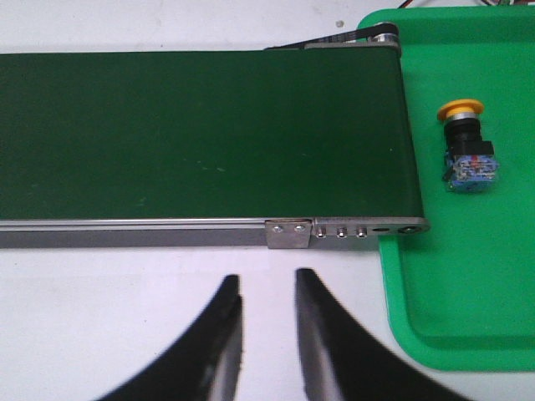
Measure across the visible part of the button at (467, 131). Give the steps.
Real size ≈ 7.8 cm
Endpoints: (465, 98), (471, 191)
Apparent size = √((471 - 465)² + (191 - 98)²) = 93 px
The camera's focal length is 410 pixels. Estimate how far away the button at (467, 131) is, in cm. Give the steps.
Depth = focal length · real size / apparent size = 410 · 7.8 / 93 = 34.4 cm
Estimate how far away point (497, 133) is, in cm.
38.0
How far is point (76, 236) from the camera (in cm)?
31.0
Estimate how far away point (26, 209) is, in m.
0.290
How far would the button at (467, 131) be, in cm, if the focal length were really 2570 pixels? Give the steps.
Depth = focal length · real size / apparent size = 2570 · 7.8 / 93 = 215.5 cm
